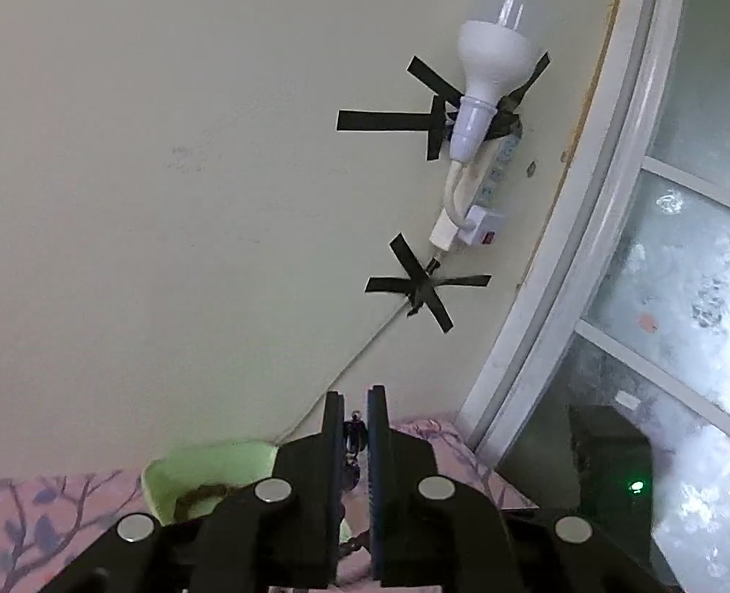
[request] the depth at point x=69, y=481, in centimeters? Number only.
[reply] 35.7
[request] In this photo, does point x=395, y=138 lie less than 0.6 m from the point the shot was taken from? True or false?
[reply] true
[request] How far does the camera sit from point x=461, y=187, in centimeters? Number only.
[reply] 44.5
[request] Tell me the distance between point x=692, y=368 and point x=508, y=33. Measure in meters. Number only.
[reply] 0.520
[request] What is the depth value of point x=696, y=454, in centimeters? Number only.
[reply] 49.0
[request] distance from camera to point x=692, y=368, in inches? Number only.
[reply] 20.0
